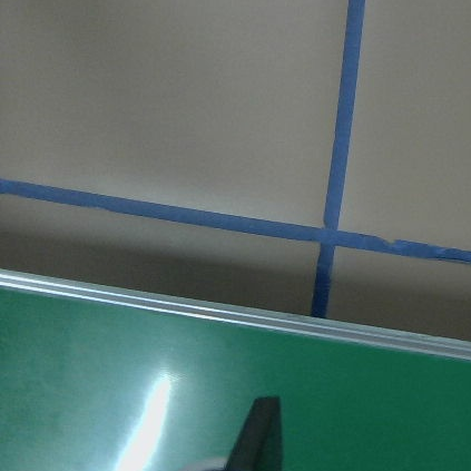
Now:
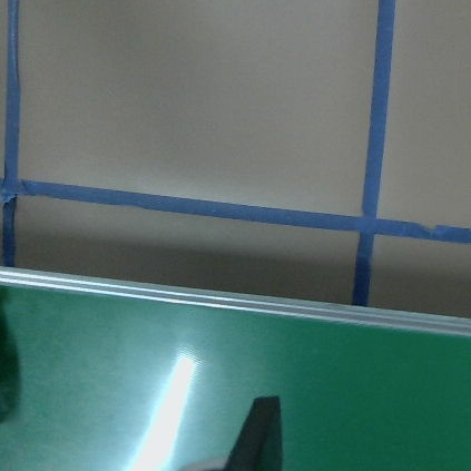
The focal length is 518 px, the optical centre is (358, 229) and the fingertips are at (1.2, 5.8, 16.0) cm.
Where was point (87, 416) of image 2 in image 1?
[68, 418]
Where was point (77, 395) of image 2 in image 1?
[55, 397]
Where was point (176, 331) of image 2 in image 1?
[157, 338]
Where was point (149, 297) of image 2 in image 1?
[126, 304]
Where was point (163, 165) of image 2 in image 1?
[130, 169]
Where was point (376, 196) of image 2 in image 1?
[338, 208]
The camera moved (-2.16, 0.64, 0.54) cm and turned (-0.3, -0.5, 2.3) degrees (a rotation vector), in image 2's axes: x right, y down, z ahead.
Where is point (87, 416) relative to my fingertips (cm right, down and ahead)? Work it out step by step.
In image 1: (68, 418)
Lens distortion: small
With the camera's turn undone = (68, 418) rotated by (0.3, 0.5, -2.3) degrees = (82, 425)
Parallax in y = 425 - 416 = 9 px, too small to triangulate
Depth ≈ 28.7 cm
Right of the camera = (x - centre x) * depth / focal length = (87 - 358) * 28.7 / 518 = -15.0 cm
Down from the camera = (y - centre y) * depth / focal length = (416 - 229) * 28.7 / 518 = 10.4 cm
From the fingertips = (right, down, depth) - fingertips = (-15.0, 10.4, 28.7) - (1.2, 5.8, 16.0) = (-16.2, 4.6, 12.7) cm
Would the fingertips close on that exact spot? no
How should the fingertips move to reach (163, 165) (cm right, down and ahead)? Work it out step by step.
In image 1: (130, 169)
Lens distortion: small
With the camera's turn undone = (130, 169) rotated by (0.3, 0.5, -2.3) degrees = (133, 176)
Parallax in x = 133 - 163 = -30 px
Pixels from centre = 133 - 358 = -225 px
Depth = (focal length * move right - pixels from centre * move ahead) / parallax = (518 * (-2.16) - (-225) * 0.54) / (-30) = (-1118.88 - (-121.5)) / (-30) = -997.38 / (-30) = 33.2 cm
Right of the camera = (x - centre x) * depth / focal length = (163 - 358) * 33.2 / 518 = -12.5 cm
Down from the camera = (y - centre y) * depth / focal length = (165 - 229) * 33.2 / 518 = -4.1 cm
From the fingertips = (right, down, depth) - fingertips = (-12.5, -4.1, 33.2) - (1.2, 5.8, 16.0) = (-13.7, -9.9, 17.2) cm
Would the fingertips close on that exact spot? no
